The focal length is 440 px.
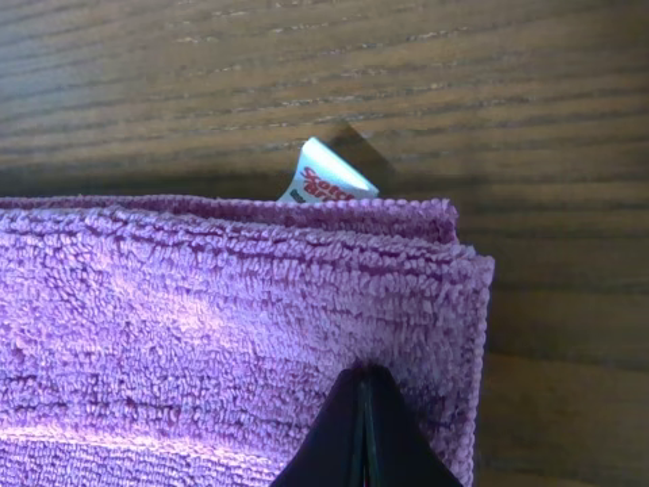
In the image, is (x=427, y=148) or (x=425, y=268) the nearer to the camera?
(x=425, y=268)

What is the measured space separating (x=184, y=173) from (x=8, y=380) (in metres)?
0.072

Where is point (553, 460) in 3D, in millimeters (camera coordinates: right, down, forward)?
(49, 47, 90)

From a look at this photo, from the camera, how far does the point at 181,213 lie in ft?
0.371

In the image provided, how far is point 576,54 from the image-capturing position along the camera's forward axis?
9.7cm

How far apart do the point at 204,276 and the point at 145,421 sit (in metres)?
0.044

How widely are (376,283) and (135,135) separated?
0.299 feet

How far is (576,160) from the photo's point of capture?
95mm

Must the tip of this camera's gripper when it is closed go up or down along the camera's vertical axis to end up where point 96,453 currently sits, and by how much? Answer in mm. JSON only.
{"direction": "down", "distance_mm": 23}

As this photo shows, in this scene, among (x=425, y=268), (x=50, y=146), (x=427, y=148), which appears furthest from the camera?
(x=50, y=146)

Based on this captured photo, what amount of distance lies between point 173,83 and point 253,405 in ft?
0.308

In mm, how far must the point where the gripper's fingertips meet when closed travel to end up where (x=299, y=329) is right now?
20

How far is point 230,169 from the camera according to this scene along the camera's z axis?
12.3 cm

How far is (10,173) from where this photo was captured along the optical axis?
0.150 m

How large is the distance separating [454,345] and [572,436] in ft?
0.113

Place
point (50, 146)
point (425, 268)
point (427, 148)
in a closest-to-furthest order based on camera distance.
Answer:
1. point (425, 268)
2. point (427, 148)
3. point (50, 146)

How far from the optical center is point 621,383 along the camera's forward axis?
88 mm

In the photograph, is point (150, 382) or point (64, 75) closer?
point (150, 382)

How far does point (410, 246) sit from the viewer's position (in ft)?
0.287

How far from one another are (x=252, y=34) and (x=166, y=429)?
0.107m

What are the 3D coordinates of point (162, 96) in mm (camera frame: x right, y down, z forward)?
(-48, -44, 133)

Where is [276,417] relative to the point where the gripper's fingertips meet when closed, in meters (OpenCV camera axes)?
(-0.018, 0.006, 0.008)

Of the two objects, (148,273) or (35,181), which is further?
(35,181)

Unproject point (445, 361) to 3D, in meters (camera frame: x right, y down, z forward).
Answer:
(0.025, 0.024, 0.087)

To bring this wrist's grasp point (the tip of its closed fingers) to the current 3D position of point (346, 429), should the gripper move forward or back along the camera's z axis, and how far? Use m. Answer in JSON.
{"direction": "back", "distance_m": 0.028}

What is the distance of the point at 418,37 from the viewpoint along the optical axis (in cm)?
10.9

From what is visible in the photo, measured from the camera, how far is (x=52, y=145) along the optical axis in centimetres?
14.5
